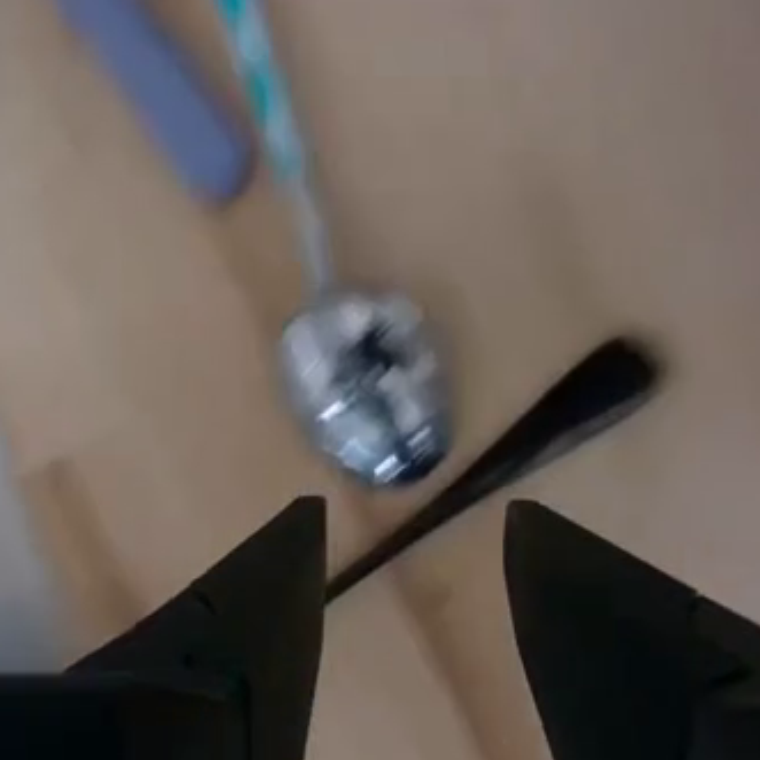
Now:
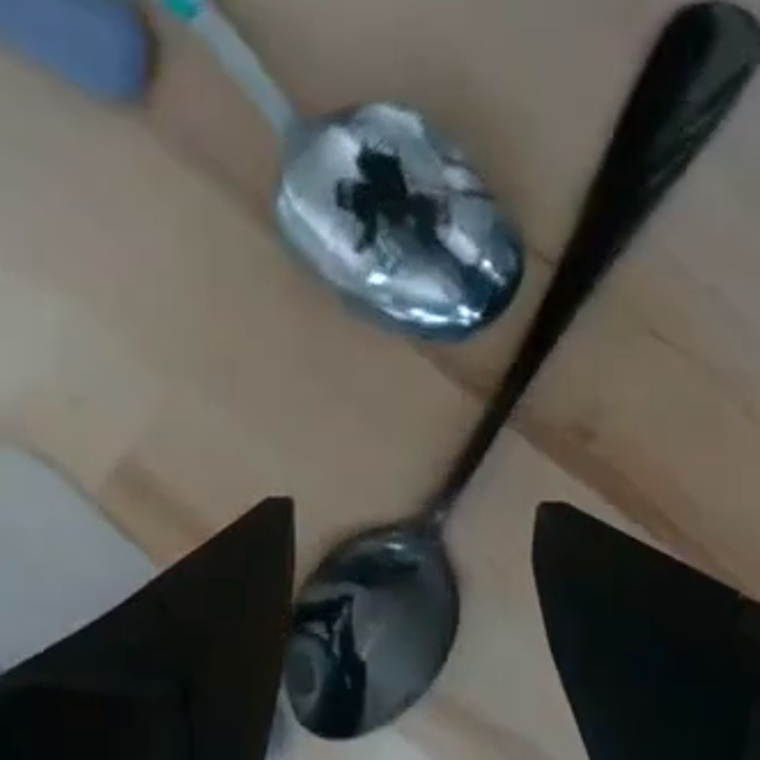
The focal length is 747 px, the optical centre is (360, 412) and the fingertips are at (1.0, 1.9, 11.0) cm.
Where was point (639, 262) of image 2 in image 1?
[524, 491]
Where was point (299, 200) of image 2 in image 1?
[302, 336]
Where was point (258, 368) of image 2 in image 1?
[207, 440]
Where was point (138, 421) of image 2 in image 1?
[91, 435]
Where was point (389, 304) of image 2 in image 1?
[327, 440]
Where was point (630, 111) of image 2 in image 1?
[557, 388]
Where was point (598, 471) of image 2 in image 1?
[437, 633]
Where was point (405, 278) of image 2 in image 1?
[350, 423]
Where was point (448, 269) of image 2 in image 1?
[386, 431]
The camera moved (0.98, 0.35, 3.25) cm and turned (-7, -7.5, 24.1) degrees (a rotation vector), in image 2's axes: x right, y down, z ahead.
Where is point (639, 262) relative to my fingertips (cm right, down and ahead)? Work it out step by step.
Same point in image 1: (524, 491)
Lens distortion: small
With the camera's turn undone = (524, 491) rotated by (7, 7.5, -24.1) degrees = (627, 306)
Parallax in y = 306 - 262 = 44 px
Pixels from centre = 306 - 412 = -106 px
Depth = (focal length * move down - pixels from centre * move ahead) / parallax = (747 * 0.35 - (-106) * 3.25) / 44 = (261.45 - (-344.5)) / 44 = 605.95 / 44 = 13.8 cm
Right of the camera = (x - centre x) * depth / focal length = (639 - 360) * 13.8 / 747 = 5.2 cm
Down from the camera = (y - centre y) * depth / focal length = (262 - 412) * 13.8 / 747 = -2.8 cm
Offset = (right, down, depth) - fingertips = (5.2, -2.8, 13.8) - (1.0, 1.9, 11.0) = (4.2, -4.7, 2.8) cm
Is that point where the fingertips would close? no
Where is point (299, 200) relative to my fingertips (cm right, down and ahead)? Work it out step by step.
Same point in image 1: (302, 336)
Lens distortion: small
With the camera's turn undone = (302, 336) rotated by (7, 7.5, -24.1) degrees = (352, 256)
Parallax in y = 256 - 200 = 56 px
Pixels from centre = 256 - 412 = -156 px
Depth = (focal length * move down - pixels from centre * move ahead) / parallax = (747 * 0.35 - (-156) * 3.25) / 56 = (261.45 - (-507)) / 56 = 768.45 / 56 = 13.7 cm
Right of the camera = (x - centre x) * depth / focal length = (299 - 360) * 13.7 / 747 = -1.1 cm
Down from the camera = (y - centre y) * depth / focal length = (200 - 412) * 13.7 / 747 = -3.9 cm
Offset = (right, down, depth) - fingertips = (-1.1, -3.9, 13.7) - (1.0, 1.9, 11.0) = (-2.1, -5.8, 2.7) cm
Is that point where the fingertips would close? no
